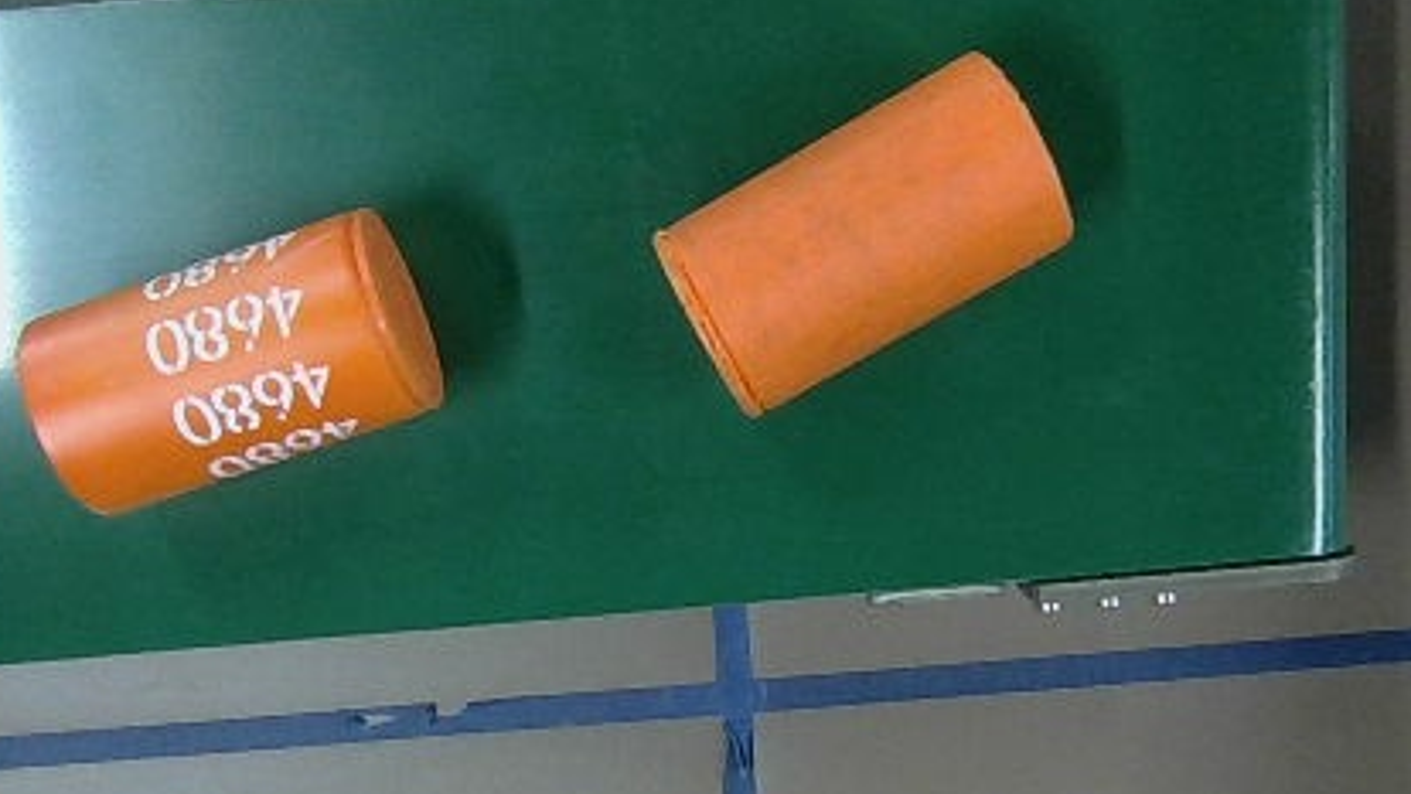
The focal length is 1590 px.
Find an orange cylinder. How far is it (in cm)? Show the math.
Position in the image: (240, 362)
Edges: (38, 432), (418, 299)
Span in the image = sqrt((418 - 38)^2 + (432 - 299)^2) = 403 px
Real span: about 8.8 cm
Depth = focal length * real span / span in the image = 1590 * 8.8 / 403 = 34.7 cm
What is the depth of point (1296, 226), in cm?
36.9
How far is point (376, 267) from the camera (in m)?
0.346
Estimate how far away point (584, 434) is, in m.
0.378
